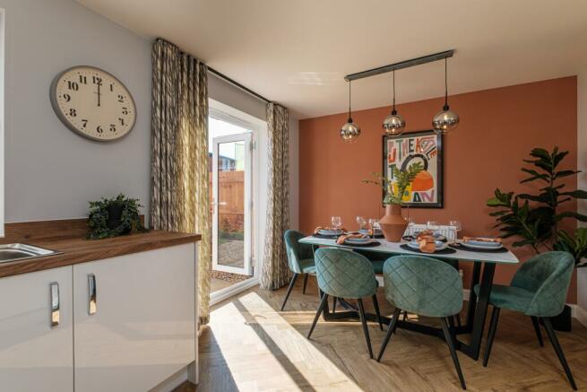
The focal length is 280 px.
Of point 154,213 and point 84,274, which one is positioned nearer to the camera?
point 84,274

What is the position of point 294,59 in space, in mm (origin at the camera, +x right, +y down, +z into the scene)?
(8, -1252, 2561)

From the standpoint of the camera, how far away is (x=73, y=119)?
176 cm

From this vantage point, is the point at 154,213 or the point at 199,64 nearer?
the point at 154,213

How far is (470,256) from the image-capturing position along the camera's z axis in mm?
2008

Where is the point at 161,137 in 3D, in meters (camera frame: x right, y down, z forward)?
(-1.07, -0.47, 2.26)

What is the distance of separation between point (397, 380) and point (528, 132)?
302 centimetres

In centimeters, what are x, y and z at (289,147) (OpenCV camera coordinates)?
(-7, -74, 427)

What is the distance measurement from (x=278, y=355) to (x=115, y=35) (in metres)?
2.68

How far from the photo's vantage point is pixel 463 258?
6.52ft

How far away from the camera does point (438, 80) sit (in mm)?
3023

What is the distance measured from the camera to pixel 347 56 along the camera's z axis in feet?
8.25

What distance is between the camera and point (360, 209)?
4.07 m

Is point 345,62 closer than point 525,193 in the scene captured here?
Yes

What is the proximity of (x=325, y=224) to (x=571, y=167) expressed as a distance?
291cm

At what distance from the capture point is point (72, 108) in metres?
1.76

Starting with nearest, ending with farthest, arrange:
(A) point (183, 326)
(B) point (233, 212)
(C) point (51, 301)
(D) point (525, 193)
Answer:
(C) point (51, 301) → (A) point (183, 326) → (D) point (525, 193) → (B) point (233, 212)

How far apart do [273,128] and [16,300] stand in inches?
123

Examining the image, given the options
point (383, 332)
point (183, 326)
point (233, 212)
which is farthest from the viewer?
point (233, 212)

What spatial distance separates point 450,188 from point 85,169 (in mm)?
3736

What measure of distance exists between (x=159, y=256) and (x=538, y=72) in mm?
3873

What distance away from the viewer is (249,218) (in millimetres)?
4000

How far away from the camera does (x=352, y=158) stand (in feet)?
13.6
